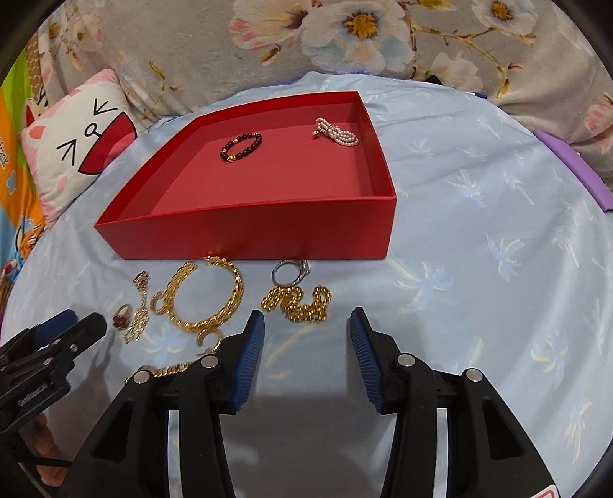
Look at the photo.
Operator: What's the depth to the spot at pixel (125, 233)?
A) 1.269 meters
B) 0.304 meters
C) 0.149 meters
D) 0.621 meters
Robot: C
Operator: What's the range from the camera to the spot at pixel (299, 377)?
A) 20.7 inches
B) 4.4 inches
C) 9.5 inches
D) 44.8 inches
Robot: B
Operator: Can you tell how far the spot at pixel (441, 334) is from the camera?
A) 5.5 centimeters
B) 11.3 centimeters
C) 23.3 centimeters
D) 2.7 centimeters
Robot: B
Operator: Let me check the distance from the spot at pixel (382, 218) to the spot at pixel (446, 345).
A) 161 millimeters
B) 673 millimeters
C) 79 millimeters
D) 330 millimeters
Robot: C
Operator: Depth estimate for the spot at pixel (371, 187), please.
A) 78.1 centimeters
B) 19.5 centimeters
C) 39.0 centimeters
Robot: B
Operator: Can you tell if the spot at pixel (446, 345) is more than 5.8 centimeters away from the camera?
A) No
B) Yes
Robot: B
